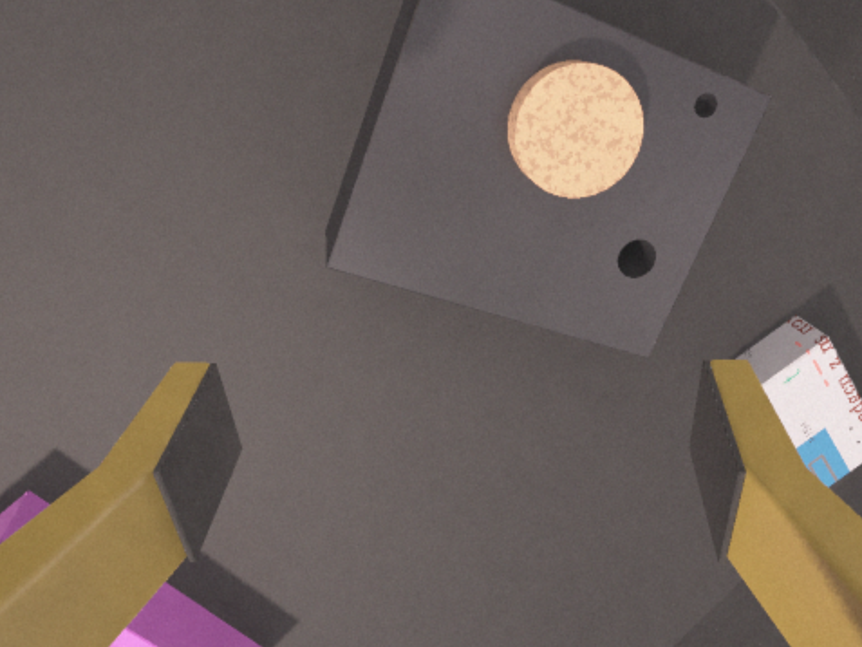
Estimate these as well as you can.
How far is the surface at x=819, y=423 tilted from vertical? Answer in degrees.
90
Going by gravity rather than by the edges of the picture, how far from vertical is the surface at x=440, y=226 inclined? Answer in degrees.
90
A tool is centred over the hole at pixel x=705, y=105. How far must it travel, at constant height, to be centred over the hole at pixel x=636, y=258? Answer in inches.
1.9
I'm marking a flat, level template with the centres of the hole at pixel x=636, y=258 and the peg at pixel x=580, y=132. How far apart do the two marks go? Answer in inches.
1.8
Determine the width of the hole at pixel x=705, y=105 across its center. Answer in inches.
0.3
